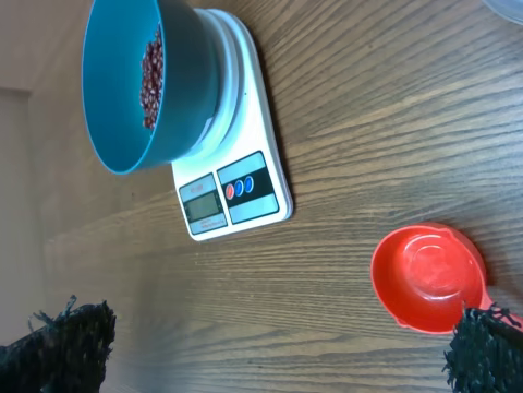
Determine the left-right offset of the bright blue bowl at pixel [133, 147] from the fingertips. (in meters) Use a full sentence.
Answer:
Lining my fingers up with the bright blue bowl at pixel [133, 147] takes a sideways move of 0.156 m to the left.
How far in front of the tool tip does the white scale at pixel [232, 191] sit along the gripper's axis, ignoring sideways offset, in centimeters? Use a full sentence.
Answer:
Only counting the approach direction, the white scale at pixel [232, 191] is forward of the fingertip plane by 23.4 cm.
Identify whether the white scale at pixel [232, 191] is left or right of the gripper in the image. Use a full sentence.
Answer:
The side of the gripper that the white scale at pixel [232, 191] is on is the left.
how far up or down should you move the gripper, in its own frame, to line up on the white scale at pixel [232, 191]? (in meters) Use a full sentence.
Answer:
In the gripper frame, the vertical correction needed to align with the white scale at pixel [232, 191] is 0.065 m down.
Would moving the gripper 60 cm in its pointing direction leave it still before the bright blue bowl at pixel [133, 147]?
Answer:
No
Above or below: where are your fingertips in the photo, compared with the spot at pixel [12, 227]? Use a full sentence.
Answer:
In the photo, the fingertips are below the spot at pixel [12, 227].
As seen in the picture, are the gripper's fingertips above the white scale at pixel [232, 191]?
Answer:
No.
